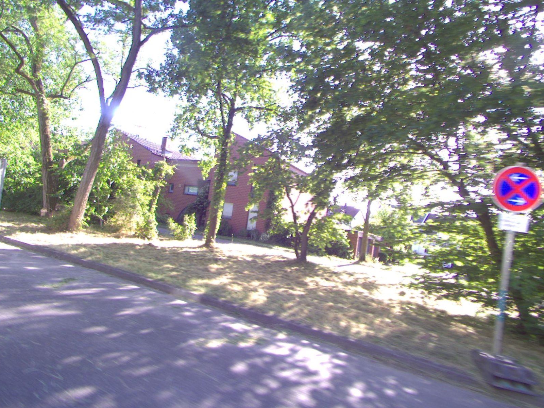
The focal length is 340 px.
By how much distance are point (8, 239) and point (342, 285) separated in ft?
31.5

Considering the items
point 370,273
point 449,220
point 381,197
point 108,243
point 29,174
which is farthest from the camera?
point 29,174

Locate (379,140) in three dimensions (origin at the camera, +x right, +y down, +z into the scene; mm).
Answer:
(1827, -1026, 5764)

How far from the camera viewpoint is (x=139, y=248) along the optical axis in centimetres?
1068

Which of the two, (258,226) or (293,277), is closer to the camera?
(293,277)

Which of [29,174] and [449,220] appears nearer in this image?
[449,220]

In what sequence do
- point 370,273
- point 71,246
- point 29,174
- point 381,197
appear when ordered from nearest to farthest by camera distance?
point 71,246
point 381,197
point 370,273
point 29,174

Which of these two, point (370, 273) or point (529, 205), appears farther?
point (370, 273)

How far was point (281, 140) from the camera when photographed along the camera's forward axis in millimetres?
14138

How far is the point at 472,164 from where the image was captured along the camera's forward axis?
6.84 meters

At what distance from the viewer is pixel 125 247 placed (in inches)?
407

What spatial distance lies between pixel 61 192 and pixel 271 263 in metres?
11.9

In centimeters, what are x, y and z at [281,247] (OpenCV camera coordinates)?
(61, 278, 2246)

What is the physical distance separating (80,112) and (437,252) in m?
22.5

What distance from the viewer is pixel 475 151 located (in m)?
5.66

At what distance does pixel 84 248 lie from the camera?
29.7 feet

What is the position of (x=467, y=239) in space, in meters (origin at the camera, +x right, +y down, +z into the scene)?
(5.03, 0.88, 8.74)

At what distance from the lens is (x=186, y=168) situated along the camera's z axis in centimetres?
3104

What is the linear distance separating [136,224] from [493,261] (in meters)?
12.2

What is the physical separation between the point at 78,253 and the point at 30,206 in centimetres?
1207

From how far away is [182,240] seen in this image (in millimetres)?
15366

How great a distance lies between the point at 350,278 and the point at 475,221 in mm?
4527

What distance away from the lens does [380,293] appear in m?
9.71
